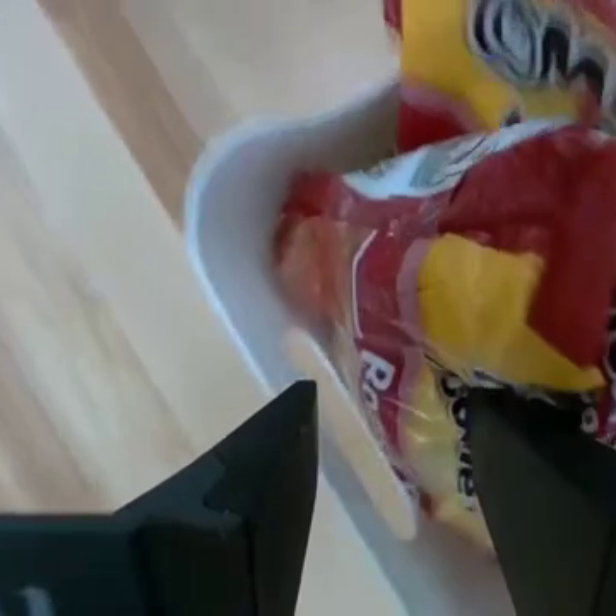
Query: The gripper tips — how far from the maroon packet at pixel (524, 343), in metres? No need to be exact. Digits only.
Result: 0.04
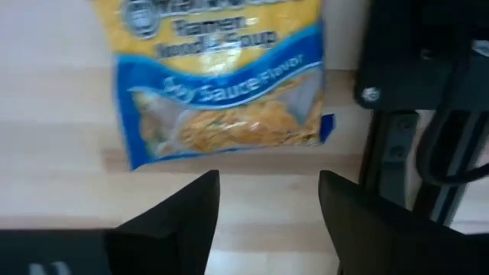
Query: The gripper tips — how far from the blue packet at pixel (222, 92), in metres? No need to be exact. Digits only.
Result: 0.06
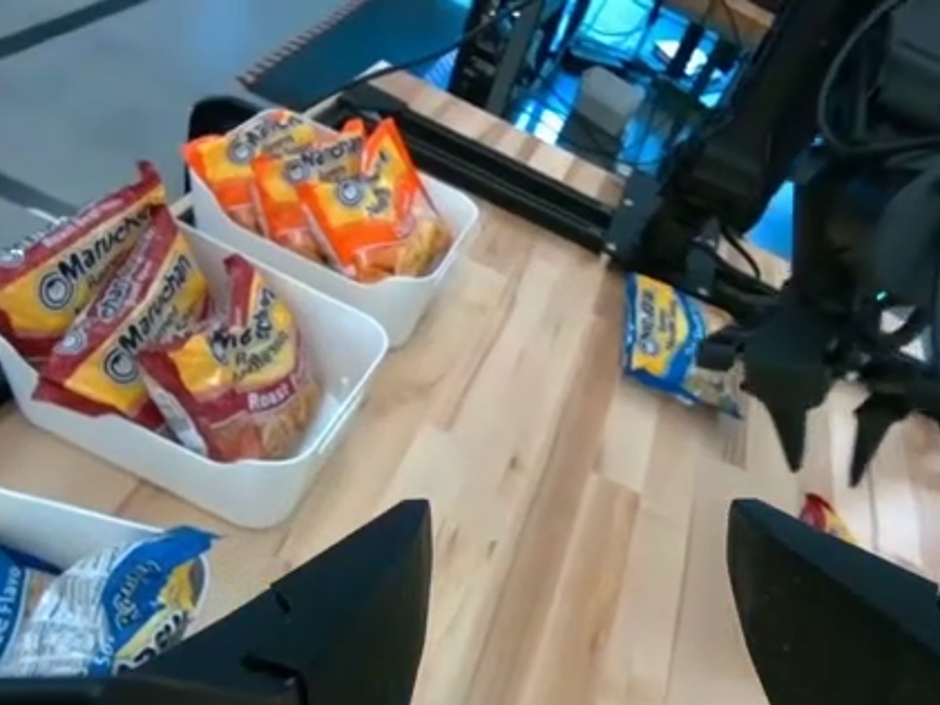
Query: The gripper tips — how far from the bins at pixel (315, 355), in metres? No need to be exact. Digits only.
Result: 0.42
